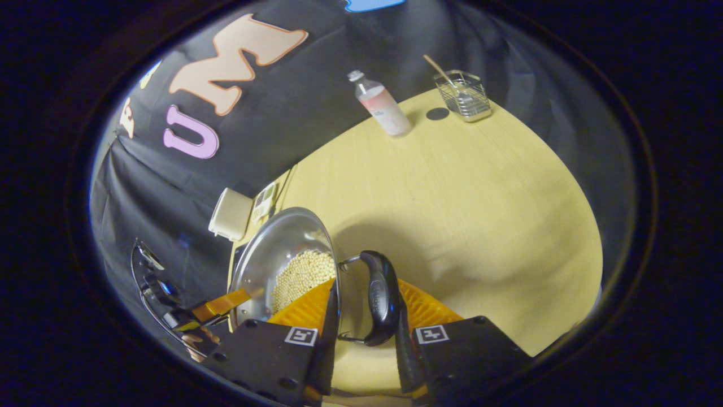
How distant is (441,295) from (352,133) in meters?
0.51

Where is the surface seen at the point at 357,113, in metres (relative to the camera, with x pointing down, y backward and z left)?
(-0.320, -0.472, 0.014)

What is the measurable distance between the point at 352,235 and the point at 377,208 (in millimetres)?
70

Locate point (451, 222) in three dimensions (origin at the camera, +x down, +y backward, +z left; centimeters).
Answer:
(2.3, -22.9, -12.3)

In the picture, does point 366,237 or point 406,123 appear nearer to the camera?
point 366,237

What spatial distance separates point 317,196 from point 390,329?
0.40m

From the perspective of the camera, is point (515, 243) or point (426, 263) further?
point (426, 263)

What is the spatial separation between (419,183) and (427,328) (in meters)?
0.26

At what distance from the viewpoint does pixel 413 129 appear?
36.1cm

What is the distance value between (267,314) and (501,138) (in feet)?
1.74

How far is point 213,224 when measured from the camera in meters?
0.57

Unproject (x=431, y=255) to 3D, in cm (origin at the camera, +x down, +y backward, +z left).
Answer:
(7.3, -22.3, -9.4)

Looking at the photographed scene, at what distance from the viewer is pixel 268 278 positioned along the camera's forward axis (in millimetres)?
267

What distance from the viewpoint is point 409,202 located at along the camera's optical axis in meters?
0.28

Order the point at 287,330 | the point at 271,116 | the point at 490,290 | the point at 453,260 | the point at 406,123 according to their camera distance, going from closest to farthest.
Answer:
the point at 287,330, the point at 490,290, the point at 453,260, the point at 406,123, the point at 271,116

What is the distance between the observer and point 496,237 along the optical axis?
180 millimetres

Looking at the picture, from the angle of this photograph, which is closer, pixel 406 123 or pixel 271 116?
pixel 406 123

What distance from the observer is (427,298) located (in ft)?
0.33

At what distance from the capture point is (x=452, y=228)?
0.22 m

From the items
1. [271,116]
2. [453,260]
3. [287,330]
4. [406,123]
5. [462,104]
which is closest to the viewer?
[287,330]

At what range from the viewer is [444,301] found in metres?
0.18

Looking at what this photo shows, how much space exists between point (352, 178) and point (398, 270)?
0.25m

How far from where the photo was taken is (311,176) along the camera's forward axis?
1.710 feet
